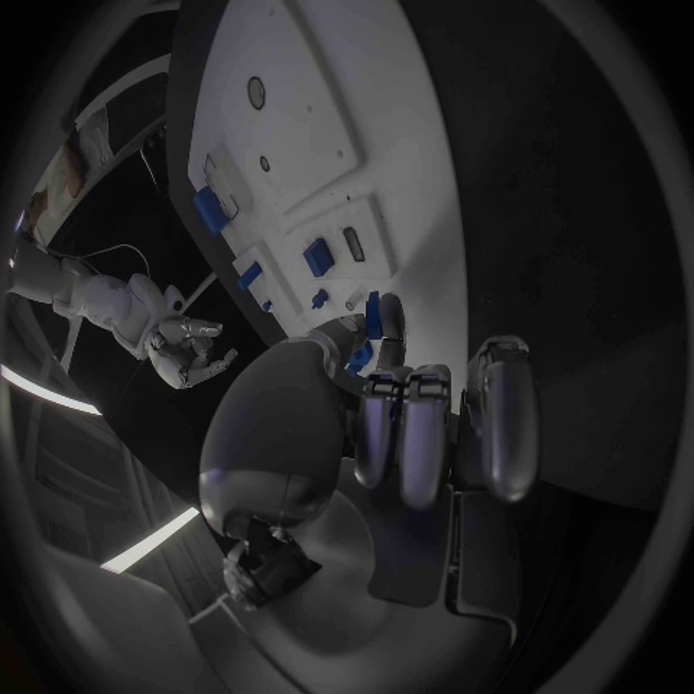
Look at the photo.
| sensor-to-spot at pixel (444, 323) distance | 15 cm |
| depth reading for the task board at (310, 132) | 10 cm |
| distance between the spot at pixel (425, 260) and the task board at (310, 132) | 10 cm |
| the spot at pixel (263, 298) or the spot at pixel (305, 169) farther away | The spot at pixel (263, 298) |
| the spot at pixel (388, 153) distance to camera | 9 cm |
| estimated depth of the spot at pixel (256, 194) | 18 cm |
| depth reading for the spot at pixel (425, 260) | 12 cm |
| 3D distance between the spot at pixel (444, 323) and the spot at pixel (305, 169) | 14 cm |
